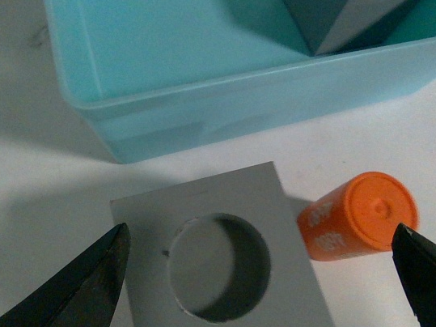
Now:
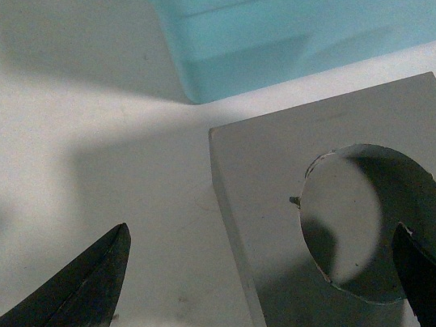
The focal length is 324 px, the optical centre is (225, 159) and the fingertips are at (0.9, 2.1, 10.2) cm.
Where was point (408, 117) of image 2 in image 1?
[251, 194]
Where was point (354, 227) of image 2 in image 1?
[213, 269]
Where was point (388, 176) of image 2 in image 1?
[242, 231]
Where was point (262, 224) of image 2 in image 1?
[140, 270]
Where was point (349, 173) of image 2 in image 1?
[214, 230]
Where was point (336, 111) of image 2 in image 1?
[201, 189]
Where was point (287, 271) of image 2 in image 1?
[155, 303]
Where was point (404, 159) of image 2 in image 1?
[246, 222]
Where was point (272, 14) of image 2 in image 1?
[168, 114]
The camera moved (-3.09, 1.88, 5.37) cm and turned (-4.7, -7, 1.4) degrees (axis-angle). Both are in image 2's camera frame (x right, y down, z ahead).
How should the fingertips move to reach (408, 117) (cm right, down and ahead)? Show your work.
Match in image 1: (251, 194)
Lens distortion: small
Without the rotation = (251, 194) rotated by (4.7, 7, -1.4) degrees = (292, 166)
Parallax in x = 292 - 408 = -116 px
Pixels from centre = 292 - 225 = 67 px
Depth = (focal length * move right - pixels from centre * move ahead) / parallax = (324 * (-3.09) - 67 * 5.37) / (-116) = (-1001.16 - 359.79) / (-116) = -1360.95 / (-116) = 11.7 cm
Right of the camera = (x - centre x) * depth / focal length = (408 - 225) * 11.7 / 324 = 6.6 cm
Down from the camera = (y - centre y) * depth / focal length = (117 - 159) * 11.7 / 324 = -1.5 cm
From the fingertips = (right, down, depth) - fingertips = (6.6, -1.5, 11.7) - (0.9, 2.1, 10.2) = (5.7, -3.6, 1.5) cm
Between the fingers? no
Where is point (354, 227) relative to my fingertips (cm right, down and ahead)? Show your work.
Match in image 1: (213, 269)
Lens distortion: small
Without the rotation = (213, 269) rotated by (4.7, 7, -1.4) degrees = (255, 240)
Parallax in x = 255 - 354 = -99 px
Pixels from centre = 255 - 225 = 30 px
Depth = (focal length * move right - pixels from centre * move ahead) / parallax = (324 * (-3.09) - 30 * 5.37) / (-99) = (-1001.16 - 161.1) / (-99) = -1162.26 / (-99) = 11.7 cm
Right of the camera = (x - centre x) * depth / focal length = (354 - 225) * 11.7 / 324 = 4.7 cm
Down from the camera = (y - centre y) * depth / focal length = (227 - 159) * 11.7 / 324 = 2.5 cm
From the fingertips = (right, down, depth) - fingertips = (4.7, 2.5, 11.7) - (0.9, 2.1, 10.2) = (3.8, 0.4, 1.5) cm
Between the fingers? maybe
